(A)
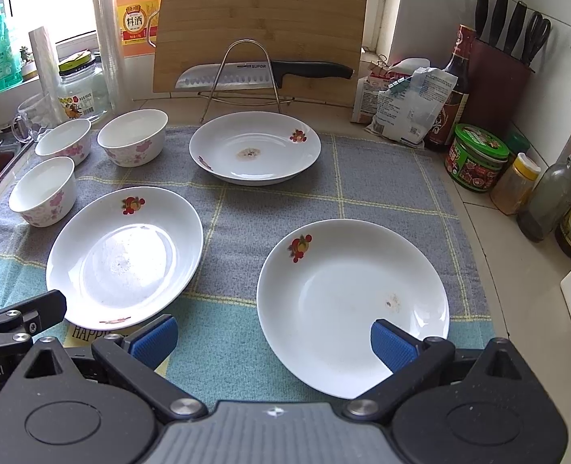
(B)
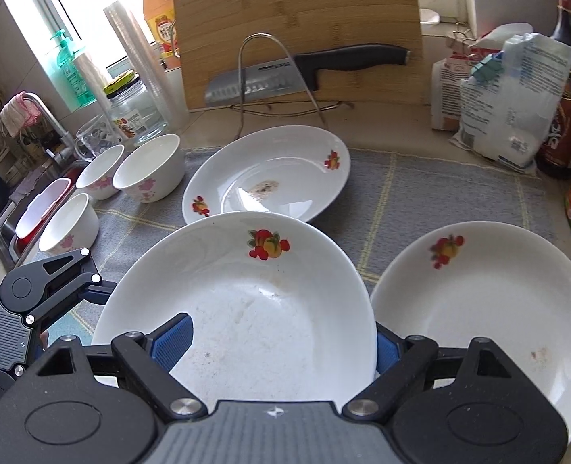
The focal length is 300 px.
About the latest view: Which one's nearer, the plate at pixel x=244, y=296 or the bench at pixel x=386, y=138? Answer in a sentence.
Between the plate at pixel x=244, y=296 and the bench at pixel x=386, y=138, the one that comes first in depth is the plate.

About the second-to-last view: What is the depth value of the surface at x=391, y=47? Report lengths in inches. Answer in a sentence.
The range from the camera to the surface at x=391, y=47 is 18.5 in.

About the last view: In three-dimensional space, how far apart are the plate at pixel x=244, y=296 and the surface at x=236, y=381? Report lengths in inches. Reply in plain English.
Straight-line distance, the plate at pixel x=244, y=296 to the surface at x=236, y=381: 1.9 in.

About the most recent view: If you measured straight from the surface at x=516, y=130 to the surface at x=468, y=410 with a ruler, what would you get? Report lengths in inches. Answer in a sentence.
Between the surface at x=516, y=130 and the surface at x=468, y=410, the distance is 11.7 in.

